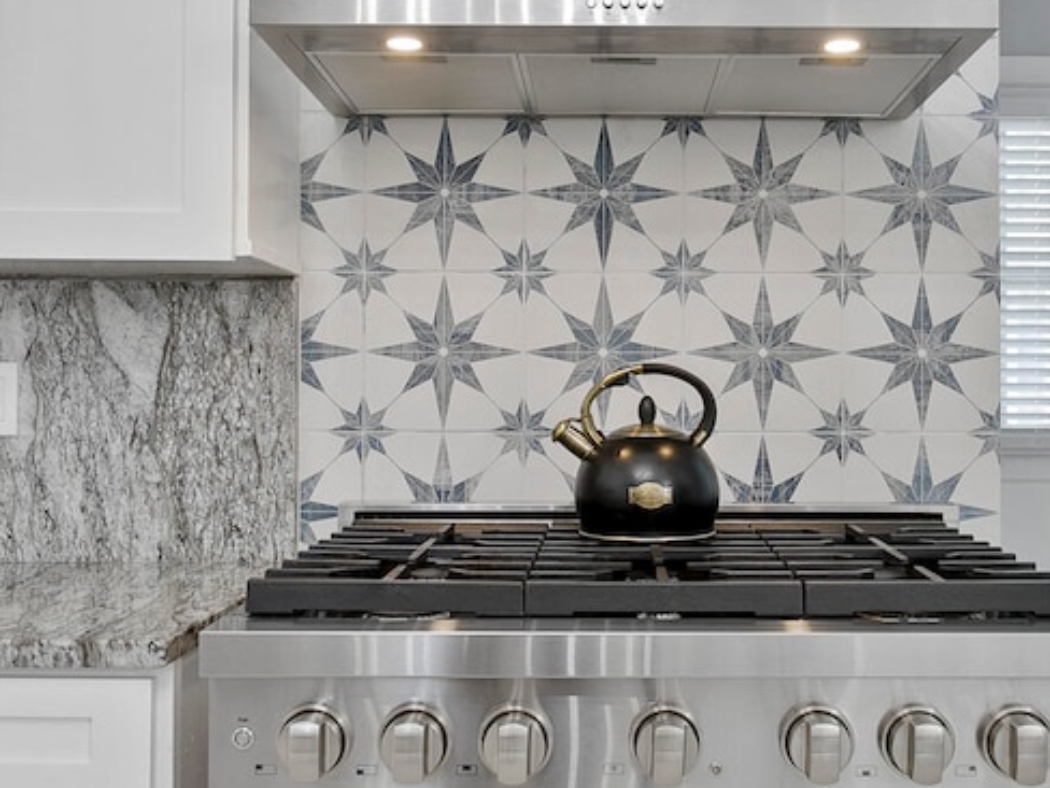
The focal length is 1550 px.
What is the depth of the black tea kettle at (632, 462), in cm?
186.5
